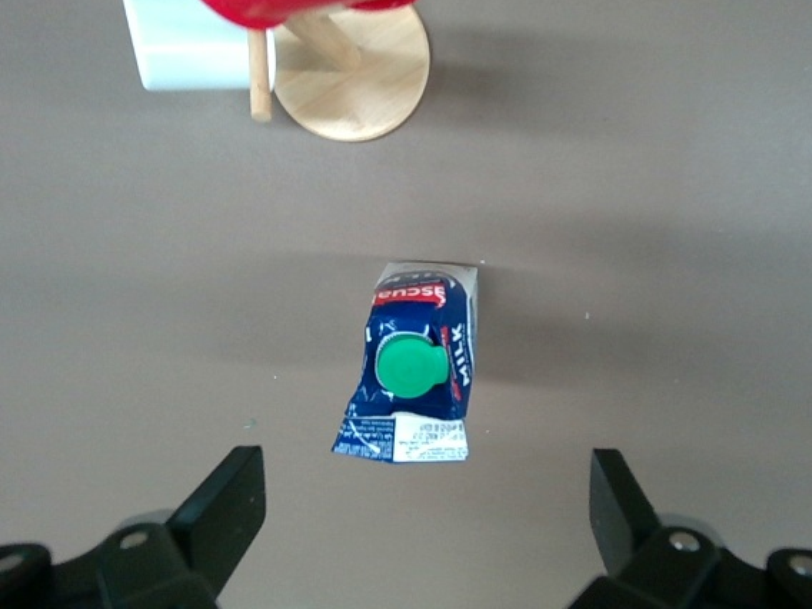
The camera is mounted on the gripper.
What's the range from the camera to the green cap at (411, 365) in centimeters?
About 27.6 cm.
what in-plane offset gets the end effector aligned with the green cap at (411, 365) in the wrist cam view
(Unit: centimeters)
Left: 1.5 cm and up: 0.6 cm.
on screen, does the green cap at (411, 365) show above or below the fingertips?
Above.
